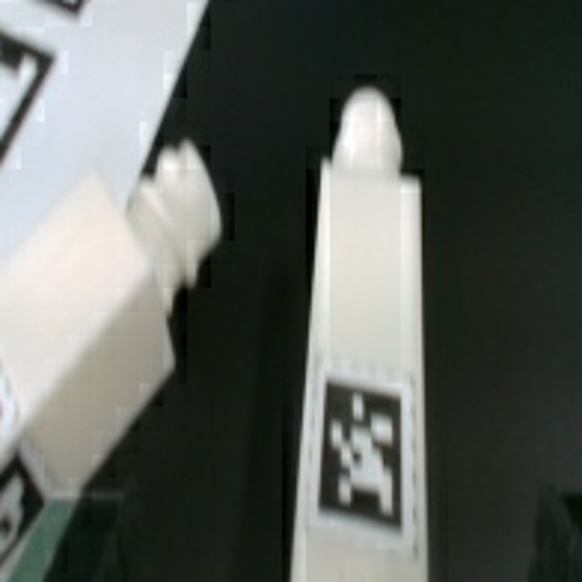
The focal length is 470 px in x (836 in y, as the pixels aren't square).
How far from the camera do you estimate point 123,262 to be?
0.13 m

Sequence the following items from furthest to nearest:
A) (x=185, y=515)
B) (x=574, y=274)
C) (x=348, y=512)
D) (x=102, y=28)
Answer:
(x=102, y=28) → (x=574, y=274) → (x=185, y=515) → (x=348, y=512)

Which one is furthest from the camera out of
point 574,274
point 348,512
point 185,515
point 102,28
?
point 102,28

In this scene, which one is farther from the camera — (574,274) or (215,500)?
(574,274)

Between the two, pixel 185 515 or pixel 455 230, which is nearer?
pixel 185 515

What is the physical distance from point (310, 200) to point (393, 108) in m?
0.04

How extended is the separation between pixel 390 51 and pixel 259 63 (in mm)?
57

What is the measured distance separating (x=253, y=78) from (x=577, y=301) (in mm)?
133

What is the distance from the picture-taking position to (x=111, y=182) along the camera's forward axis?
0.18m

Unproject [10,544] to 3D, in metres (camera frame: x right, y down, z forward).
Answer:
(-0.074, 0.038, 0.128)

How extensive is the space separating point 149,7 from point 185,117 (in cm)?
4.4

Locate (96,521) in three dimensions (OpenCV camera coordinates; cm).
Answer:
(-3.0, 2.0, 7.5)

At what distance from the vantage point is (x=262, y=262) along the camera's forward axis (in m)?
0.17

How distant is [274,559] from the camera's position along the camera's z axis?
0.441 ft

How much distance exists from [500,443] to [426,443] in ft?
0.08

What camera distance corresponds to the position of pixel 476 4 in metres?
0.21

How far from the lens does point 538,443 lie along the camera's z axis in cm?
14.5

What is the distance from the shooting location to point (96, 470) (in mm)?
143

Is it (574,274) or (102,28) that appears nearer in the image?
(574,274)

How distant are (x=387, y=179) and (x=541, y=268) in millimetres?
67

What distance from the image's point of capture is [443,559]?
0.13 meters

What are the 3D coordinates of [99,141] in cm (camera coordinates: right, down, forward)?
(-7.5, -3.3, 18.7)

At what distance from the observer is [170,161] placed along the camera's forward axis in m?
0.15
